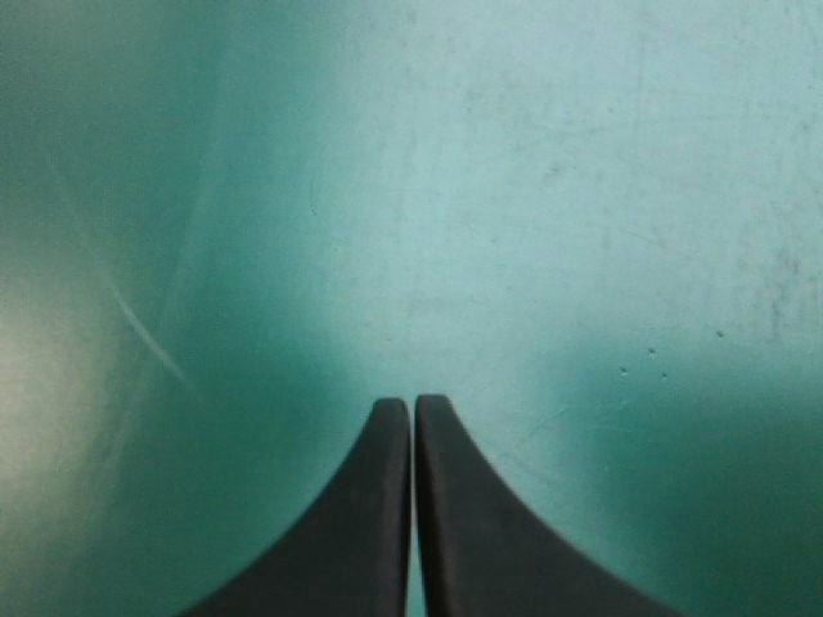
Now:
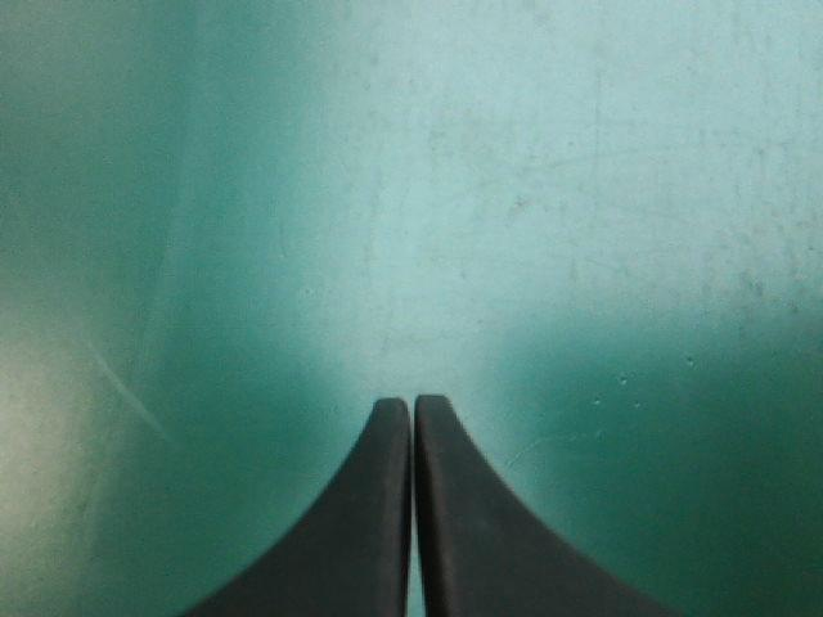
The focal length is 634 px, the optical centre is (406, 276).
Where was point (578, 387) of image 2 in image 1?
[606, 359]
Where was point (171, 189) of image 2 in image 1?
[202, 140]
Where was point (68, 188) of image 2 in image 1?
[99, 134]
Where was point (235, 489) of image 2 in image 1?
[257, 443]
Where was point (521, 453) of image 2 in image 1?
[545, 422]
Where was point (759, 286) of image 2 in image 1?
[795, 263]
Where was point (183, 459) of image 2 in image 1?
[206, 411]
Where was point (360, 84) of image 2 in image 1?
[396, 40]
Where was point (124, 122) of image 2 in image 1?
[156, 70]
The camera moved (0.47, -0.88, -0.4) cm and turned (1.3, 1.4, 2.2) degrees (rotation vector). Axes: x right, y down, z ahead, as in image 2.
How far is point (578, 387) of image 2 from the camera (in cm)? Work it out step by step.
In image 1: (606, 359)
Lens distortion: small
Without the rotation = (606, 359) rotated by (-1.3, -1.4, -2.2) degrees = (593, 366)
Shift in y = 366 - 387 = -21 px
Pixels from centre = 366 - 276 = 90 px
Depth = (focal length * move down - pixels from centre * move ahead) / shift = (634 * (-0.88) - 90 * (-0.4)) / (-21) = (-557.92 - (-36)) / (-21) = -521.92 / (-21) = 24.9 cm
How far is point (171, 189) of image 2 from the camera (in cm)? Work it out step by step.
In image 1: (202, 140)
Lens distortion: small
Without the rotation = (202, 140) rotated by (-1.3, -1.4, -2.2) degrees = (181, 162)
Shift in y = 162 - 189 = -27 px
Pixels from centre = 162 - 276 = -114 px
Depth = (focal length * move down - pixels from centre * move ahead) / shift = (634 * (-0.88) - (-114) * (-0.4)) / (-27) = (-557.92 - 45.6) / (-27) = -603.52 / (-27) = 22.4 cm
